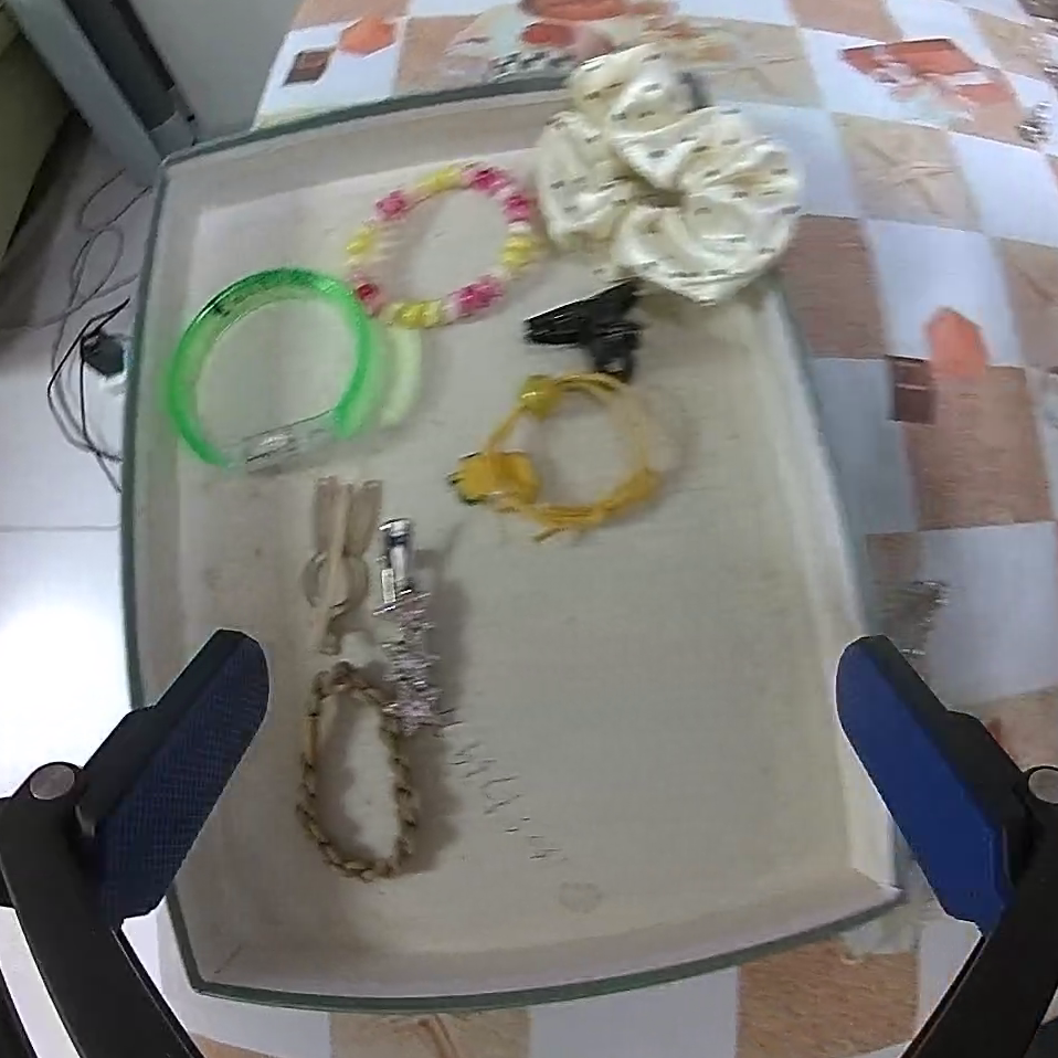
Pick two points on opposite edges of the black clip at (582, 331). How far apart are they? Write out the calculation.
Physical size ≈ 3.6 cm
Opposite edges: (525, 331), (639, 331)
Size in pixels = 639 - 525 = 114 px
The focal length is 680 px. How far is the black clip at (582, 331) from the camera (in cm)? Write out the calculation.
Depth = focal length × physical size / size in pixels = 680 × 3.6 / 114 = 21.5 cm
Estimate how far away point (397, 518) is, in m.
0.207
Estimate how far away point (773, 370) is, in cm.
21.3
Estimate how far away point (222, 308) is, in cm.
22.2
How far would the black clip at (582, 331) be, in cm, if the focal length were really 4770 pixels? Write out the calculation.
Depth = focal length × physical size / size in pixels = 4770 × 3.6 / 114 = 150.6 cm
